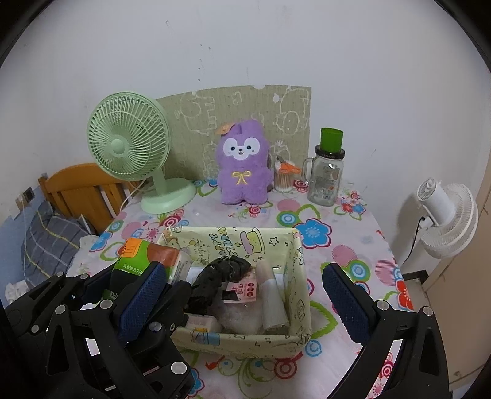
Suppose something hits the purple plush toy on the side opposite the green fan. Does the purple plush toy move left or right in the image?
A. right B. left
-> B
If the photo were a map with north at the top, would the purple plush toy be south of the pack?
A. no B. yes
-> A
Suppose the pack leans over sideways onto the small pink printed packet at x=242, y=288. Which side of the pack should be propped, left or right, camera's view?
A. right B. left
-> A
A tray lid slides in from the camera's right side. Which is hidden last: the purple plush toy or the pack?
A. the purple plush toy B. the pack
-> B
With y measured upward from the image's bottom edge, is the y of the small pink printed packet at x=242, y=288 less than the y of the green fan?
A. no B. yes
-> B
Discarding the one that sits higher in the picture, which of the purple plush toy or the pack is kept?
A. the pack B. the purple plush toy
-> A
